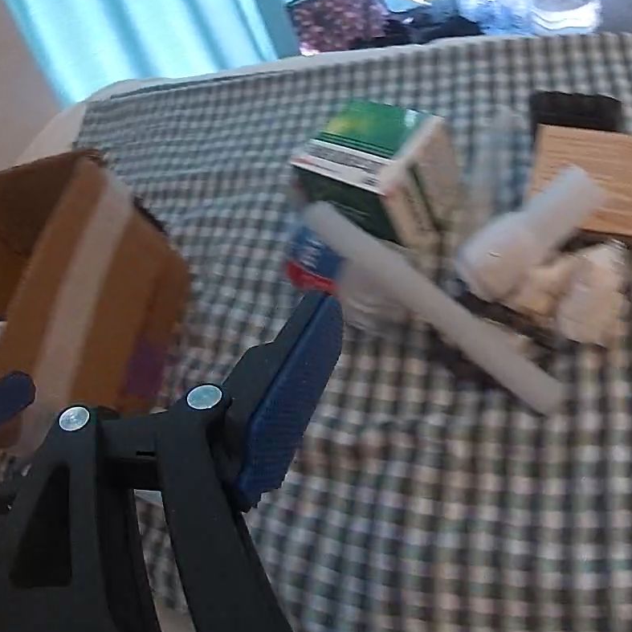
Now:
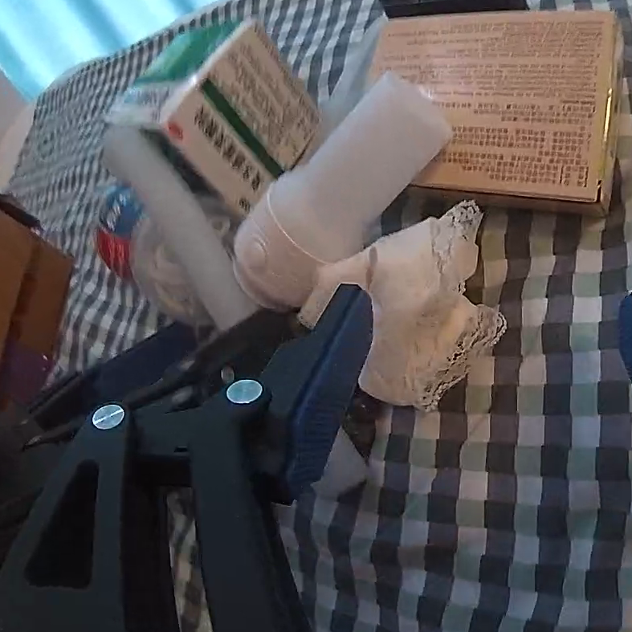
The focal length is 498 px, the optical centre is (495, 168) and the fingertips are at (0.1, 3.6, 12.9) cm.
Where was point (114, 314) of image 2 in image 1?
[265, 313]
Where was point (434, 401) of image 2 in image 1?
[603, 342]
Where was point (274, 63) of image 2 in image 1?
[447, 145]
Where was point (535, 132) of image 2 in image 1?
out of view
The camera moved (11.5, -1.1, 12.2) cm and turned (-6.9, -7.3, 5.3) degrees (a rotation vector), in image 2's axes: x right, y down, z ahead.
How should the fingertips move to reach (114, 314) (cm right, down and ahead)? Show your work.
In image 1: (265, 313)
Lens distortion: too large to triangulate
Depth by eye: about 22.3 cm
Right of the camera: about -22.8 cm
Down from the camera: about 8.7 cm
Offset = (right, down, depth) - fingertips = (-22.8, 8.7, 22.3) - (0.1, 3.6, 12.9) = (-22.9, 5.1, 9.4) cm
Between the fingers? no
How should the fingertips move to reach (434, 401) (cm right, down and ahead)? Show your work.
In image 1: (603, 342)
Lens distortion: noticeable, but triangulation still works here
With the camera's turn undone = (603, 342) rotated by (6.9, 7.3, -5.3) degrees = (680, 269)
Shift in x = 680 - 434 = 246 px
Pixels from centre = 680 - 495 = 185 px
Depth = (focal length * move right - pixels from centre * move ahead) / shift = (498 * 11.5 - 185 * 12.2) / 246 = (5727 - 2257) / 246 = 3470 / 246 = 14.1 cm
Right of the camera: about -1.9 cm
Down from the camera: about 7.2 cm
Offset = (right, down, depth) - fingertips = (-1.9, 7.2, 14.1) - (0.1, 3.6, 12.9) = (-2.0, 3.6, 1.2) cm
Between the fingers? no
